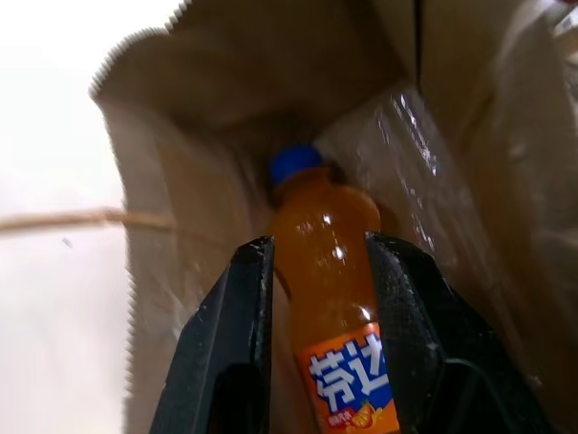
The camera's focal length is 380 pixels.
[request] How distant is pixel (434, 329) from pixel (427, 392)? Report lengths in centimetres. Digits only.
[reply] 1.0
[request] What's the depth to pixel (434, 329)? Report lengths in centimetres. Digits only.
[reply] 6.4
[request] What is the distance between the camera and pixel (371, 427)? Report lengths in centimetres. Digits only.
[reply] 11.0
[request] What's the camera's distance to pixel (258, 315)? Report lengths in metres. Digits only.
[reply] 0.067
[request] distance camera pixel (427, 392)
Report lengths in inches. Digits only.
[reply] 2.4
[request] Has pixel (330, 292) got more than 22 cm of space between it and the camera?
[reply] No.
